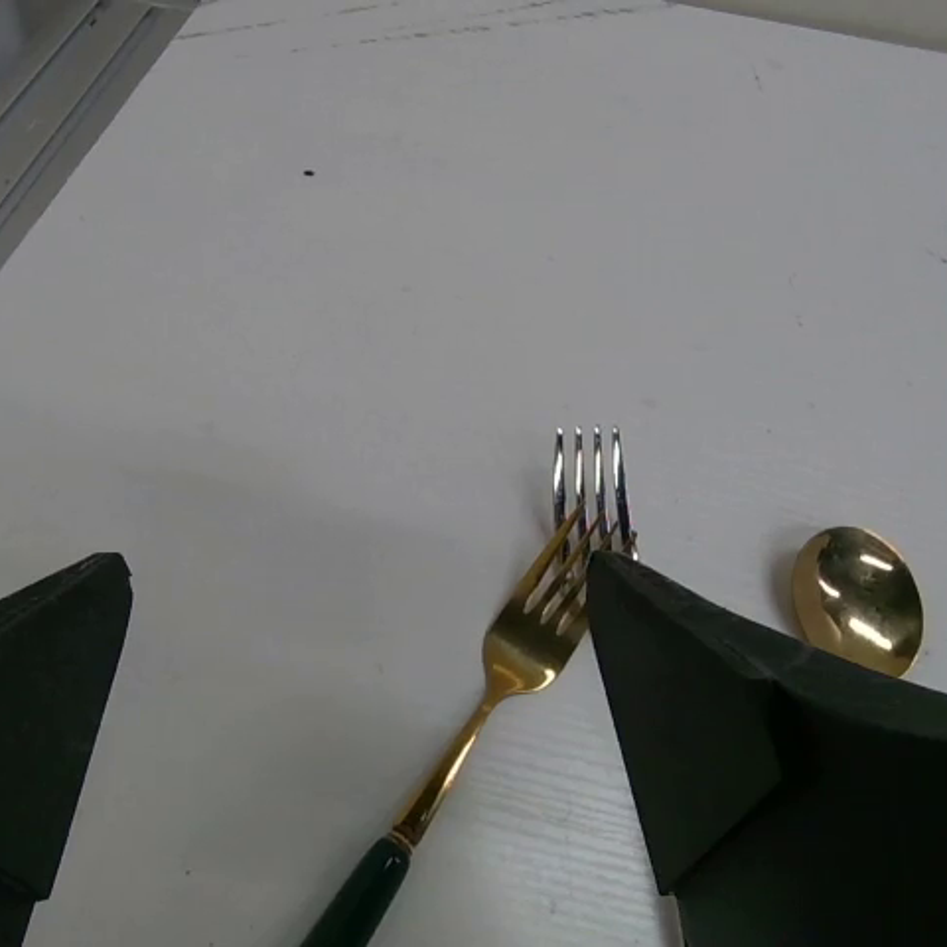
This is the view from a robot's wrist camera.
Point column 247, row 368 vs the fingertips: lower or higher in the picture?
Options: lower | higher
higher
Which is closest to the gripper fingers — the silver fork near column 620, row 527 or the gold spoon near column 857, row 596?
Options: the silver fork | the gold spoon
the silver fork
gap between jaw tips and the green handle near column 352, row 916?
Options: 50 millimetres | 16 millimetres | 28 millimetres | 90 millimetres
90 millimetres
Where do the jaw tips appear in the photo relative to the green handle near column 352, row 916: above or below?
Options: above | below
above
